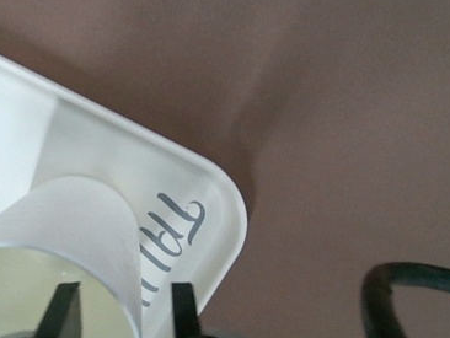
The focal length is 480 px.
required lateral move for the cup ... left
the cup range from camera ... 0.164 m
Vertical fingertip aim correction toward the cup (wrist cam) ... up
